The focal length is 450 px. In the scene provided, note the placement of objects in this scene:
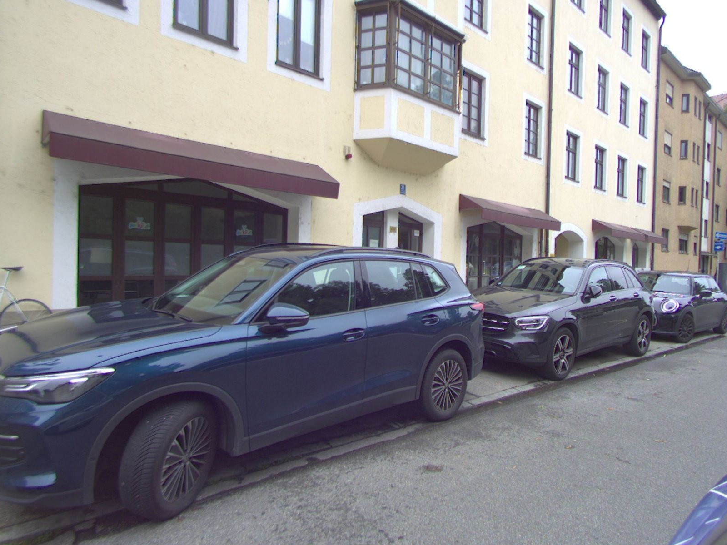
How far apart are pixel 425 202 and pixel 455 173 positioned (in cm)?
159

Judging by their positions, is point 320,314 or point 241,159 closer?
point 320,314

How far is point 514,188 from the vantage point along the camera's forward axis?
15.1 meters

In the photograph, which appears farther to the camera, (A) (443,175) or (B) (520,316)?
(A) (443,175)

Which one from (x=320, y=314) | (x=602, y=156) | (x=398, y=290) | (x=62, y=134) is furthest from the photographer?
(x=602, y=156)

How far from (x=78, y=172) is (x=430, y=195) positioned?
322 inches

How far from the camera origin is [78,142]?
6071 millimetres

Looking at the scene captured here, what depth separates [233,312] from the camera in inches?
123

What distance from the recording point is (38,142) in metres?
6.42

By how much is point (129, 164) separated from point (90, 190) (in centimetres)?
124

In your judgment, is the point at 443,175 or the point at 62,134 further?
the point at 443,175

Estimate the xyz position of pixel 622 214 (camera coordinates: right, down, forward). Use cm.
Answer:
(1237, -270, 2155)

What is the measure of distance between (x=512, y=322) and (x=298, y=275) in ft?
11.8

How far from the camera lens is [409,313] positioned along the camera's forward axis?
4.06 m

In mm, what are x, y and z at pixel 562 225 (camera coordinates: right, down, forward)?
(7728, -1783, 17504)

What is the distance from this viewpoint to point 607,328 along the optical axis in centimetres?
689

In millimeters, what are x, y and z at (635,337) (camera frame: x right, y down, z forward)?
(4651, 1062, 7744)

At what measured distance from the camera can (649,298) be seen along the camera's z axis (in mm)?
7942

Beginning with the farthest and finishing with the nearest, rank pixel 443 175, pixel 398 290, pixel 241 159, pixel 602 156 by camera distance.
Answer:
pixel 602 156, pixel 443 175, pixel 241 159, pixel 398 290

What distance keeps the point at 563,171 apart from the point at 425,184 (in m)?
8.31

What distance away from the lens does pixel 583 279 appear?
6.81m

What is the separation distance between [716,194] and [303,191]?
37.9m

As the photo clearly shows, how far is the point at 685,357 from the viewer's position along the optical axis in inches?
299
